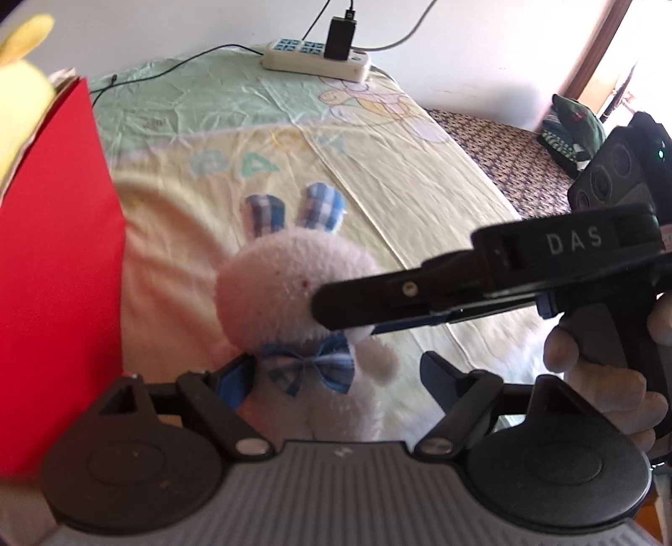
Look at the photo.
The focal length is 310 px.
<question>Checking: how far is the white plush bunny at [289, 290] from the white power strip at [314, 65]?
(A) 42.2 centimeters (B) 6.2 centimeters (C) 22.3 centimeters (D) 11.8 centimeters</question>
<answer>(A) 42.2 centimeters</answer>
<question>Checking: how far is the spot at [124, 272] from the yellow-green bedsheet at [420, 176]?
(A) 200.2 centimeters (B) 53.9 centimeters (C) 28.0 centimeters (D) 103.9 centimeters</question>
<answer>(C) 28.0 centimeters</answer>
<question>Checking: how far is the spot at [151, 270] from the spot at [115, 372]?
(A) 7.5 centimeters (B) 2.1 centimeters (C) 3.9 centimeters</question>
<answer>(A) 7.5 centimeters</answer>
